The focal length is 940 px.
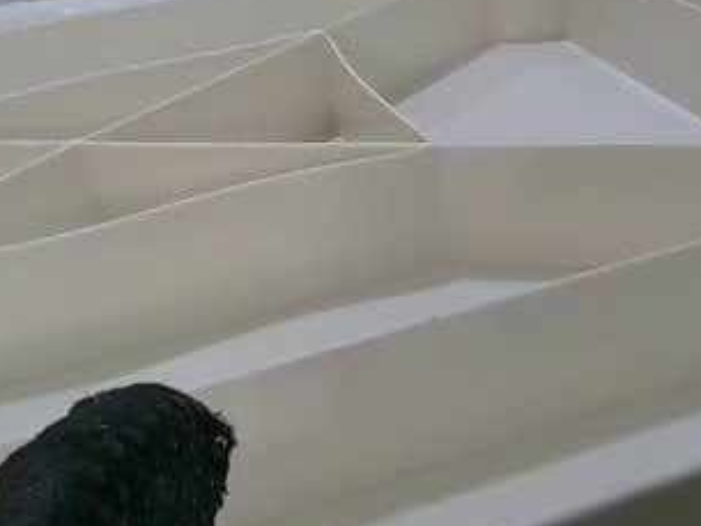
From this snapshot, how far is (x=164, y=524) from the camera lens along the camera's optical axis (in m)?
0.086

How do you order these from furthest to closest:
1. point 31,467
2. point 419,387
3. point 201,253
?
point 201,253 > point 419,387 > point 31,467

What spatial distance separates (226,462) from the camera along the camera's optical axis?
10.2 centimetres

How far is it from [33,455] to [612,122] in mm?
226

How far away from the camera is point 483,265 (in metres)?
0.219

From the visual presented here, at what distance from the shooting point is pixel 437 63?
1.111 feet

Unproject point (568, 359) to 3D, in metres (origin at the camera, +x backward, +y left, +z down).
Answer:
(-0.156, -0.037, 0.016)

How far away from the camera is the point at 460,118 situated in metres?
0.295

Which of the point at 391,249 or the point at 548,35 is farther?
the point at 548,35

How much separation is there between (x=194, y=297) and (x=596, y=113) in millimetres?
141

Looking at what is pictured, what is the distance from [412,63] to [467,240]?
12.9cm

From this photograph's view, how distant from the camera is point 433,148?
21.4 cm

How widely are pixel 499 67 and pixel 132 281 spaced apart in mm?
180

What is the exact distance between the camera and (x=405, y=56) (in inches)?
12.98

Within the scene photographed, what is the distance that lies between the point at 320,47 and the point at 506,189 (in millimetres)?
95

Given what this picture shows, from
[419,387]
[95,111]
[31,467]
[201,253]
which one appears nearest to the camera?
[31,467]

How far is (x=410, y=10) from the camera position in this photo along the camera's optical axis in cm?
33.0

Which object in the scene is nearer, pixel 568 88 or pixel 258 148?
pixel 258 148

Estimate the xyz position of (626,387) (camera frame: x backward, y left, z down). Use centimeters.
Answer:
(-16.0, -4.8, 2.2)

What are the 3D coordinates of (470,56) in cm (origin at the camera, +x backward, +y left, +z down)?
(-34.7, -4.4, -7.6)

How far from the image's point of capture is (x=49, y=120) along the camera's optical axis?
28.2cm

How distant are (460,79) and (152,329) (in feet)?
0.554
